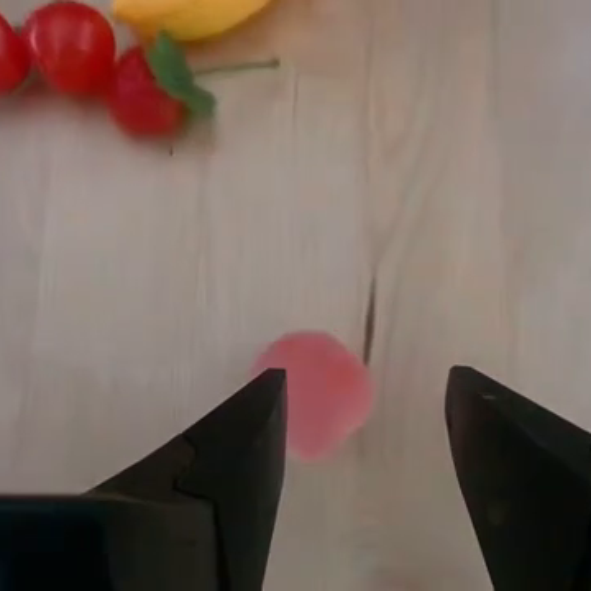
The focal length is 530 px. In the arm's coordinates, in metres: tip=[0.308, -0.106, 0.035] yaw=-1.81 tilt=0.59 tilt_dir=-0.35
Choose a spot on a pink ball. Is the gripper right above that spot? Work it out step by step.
Pink ball: at (327, 376)
Going straight down, the gripper lands at: (333, 402)
Offset right in the picture ~ -0.002 m
Offset up in the picture ~ 0.007 m
Picture right, in the arm's axes = (cos(yaw), sin(yaw)) = (cos(-1.81), sin(-1.81)) = (-0.237, -0.972)
Picture up, in the arm's axes = (-sin(yaw), cos(yaw)) = (0.972, -0.237)
Move = offset right * picture right + offset up * picture up = -0.002 * (-0.237, -0.972) + 0.007 * (0.972, -0.237) = (0.007, 0.000) m
Target = tip + move = (0.308, -0.106) + (0.007, 0.000) = (0.315, -0.106) m
Distance to move = sqrt(0.007**2 + 0.000**2) = 0.007 m
Lined up (within 0.02 m)? 0.007 < 0.02, so yes
